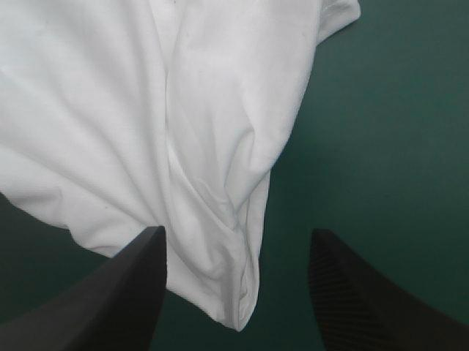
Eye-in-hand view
Work out how far left or right the white fabric at (149, 110) is from the claw. Round it. Write numbers in words.
left by six centimetres
gripper cam: up or down to line up with the white fabric at (149, 110)?
up
